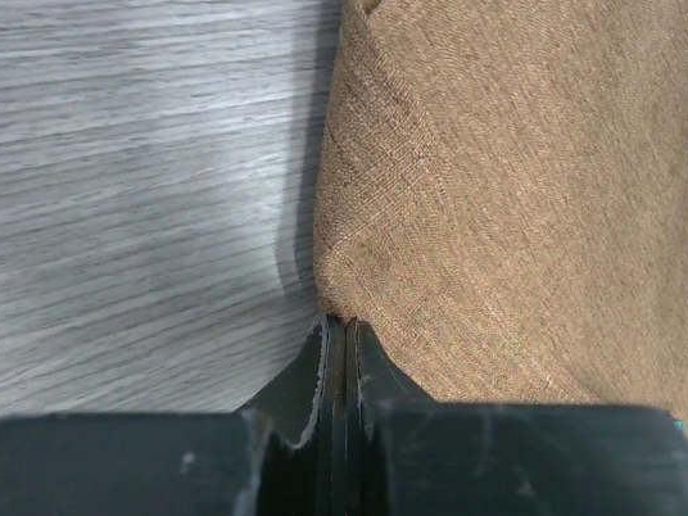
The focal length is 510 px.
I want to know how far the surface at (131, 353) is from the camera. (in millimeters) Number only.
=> 137
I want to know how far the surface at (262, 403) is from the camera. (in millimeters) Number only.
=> 84
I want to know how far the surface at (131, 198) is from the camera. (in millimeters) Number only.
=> 130
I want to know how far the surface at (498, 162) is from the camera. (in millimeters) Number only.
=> 177
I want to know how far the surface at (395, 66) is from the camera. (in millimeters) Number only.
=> 155
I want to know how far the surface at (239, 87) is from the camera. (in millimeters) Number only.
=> 137
